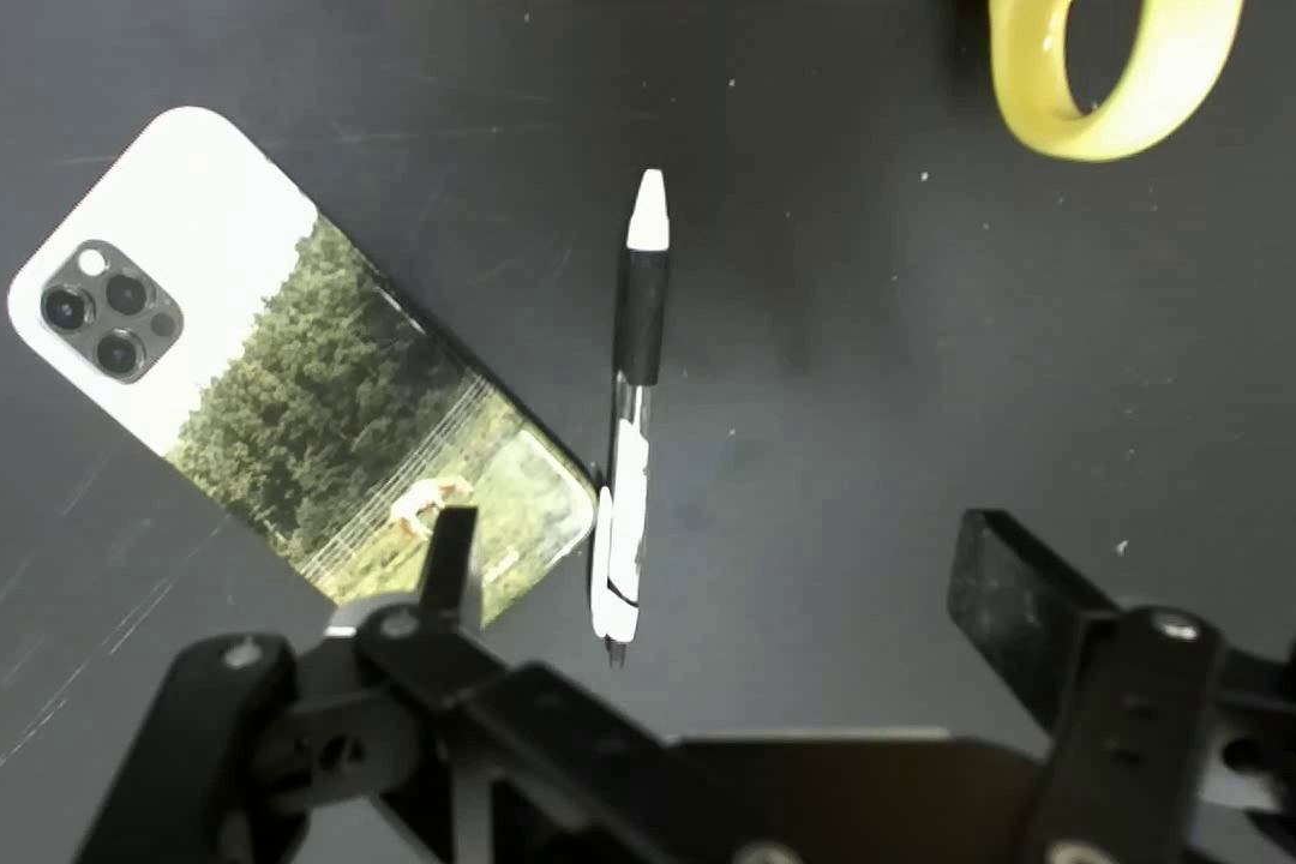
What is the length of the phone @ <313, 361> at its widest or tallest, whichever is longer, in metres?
Best guess, 0.151 metres.
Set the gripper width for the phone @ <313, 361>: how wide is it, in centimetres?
7.3 centimetres or so.
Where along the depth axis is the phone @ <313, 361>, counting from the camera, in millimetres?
Depth: 224 millimetres.
